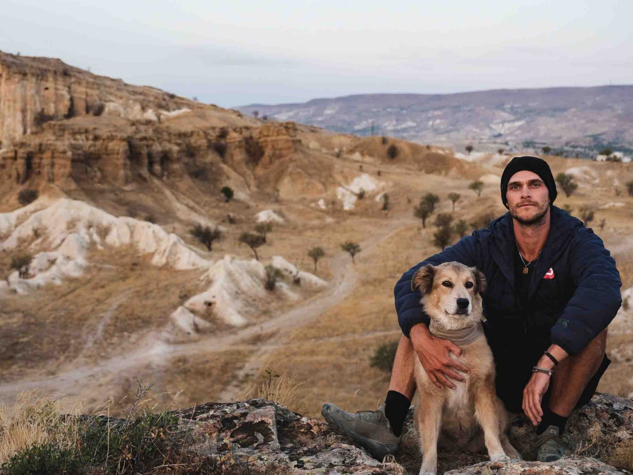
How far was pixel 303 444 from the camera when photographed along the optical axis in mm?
4639

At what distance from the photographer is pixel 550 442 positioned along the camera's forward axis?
4686mm

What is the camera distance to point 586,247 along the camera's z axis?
4933mm

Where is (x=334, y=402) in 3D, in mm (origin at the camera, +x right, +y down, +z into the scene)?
(667, 6157, 18583)

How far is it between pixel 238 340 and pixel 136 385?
19.0 feet

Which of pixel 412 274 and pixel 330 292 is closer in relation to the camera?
pixel 412 274

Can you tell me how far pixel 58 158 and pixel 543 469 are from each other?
51.4m

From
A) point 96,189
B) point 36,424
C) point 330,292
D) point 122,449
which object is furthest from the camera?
point 96,189

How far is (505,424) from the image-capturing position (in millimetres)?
4877

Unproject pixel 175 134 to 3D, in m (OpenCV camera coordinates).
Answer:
(-18.05, -13.12, 62.98)

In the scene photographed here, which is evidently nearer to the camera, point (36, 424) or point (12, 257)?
point (36, 424)

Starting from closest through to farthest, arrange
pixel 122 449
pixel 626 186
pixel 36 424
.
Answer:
pixel 122 449, pixel 36 424, pixel 626 186

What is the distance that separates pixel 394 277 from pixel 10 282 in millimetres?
24954

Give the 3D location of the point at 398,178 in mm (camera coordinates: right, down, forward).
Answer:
(11318, -8140, 69453)

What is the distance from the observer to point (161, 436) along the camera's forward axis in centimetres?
415

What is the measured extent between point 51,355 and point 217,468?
22338mm

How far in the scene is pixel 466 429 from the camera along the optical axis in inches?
189

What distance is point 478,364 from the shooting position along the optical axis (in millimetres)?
4607

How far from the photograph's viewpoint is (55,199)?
4258 cm

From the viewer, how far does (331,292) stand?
33933mm

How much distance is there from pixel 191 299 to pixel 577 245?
25871 mm

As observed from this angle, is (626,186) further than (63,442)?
Yes

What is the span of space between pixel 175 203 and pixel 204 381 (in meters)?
34.0
